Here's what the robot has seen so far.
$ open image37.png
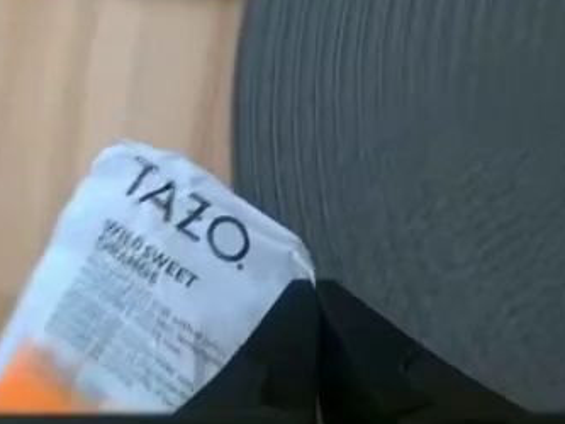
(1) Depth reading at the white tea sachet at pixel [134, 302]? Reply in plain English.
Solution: The white tea sachet at pixel [134, 302] sits about 11.7 cm away.
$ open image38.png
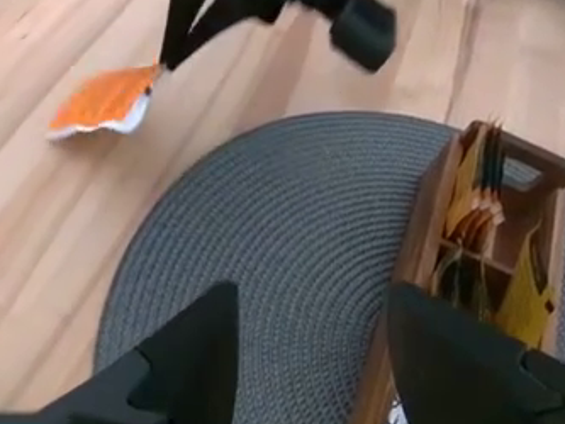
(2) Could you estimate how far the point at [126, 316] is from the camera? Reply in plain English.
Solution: Somewhere near 28.6 cm.
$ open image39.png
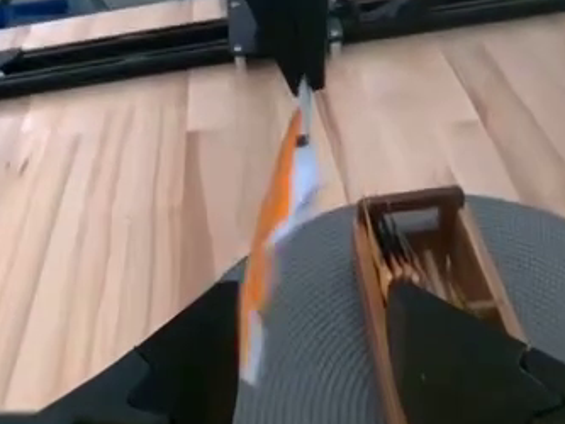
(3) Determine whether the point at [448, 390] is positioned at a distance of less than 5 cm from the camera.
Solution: no
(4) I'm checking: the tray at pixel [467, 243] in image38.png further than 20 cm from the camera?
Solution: yes
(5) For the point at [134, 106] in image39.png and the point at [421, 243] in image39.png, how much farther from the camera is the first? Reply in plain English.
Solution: Roughly 20.4 cm.
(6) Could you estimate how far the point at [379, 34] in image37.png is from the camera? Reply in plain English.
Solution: 14.4 cm.
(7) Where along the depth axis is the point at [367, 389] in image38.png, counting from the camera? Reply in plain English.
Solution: Somewhere near 29.3 cm.
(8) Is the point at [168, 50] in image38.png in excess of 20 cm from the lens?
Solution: yes
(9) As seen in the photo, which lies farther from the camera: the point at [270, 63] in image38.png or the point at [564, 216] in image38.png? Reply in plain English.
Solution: Farther: the point at [270, 63] in image38.png
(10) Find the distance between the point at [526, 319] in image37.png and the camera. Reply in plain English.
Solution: Approximately 12.9 cm.
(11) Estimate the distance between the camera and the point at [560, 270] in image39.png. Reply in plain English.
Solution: The camera is 38.9 cm from the point at [560, 270] in image39.png.
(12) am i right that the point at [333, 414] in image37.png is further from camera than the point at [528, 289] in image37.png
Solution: no
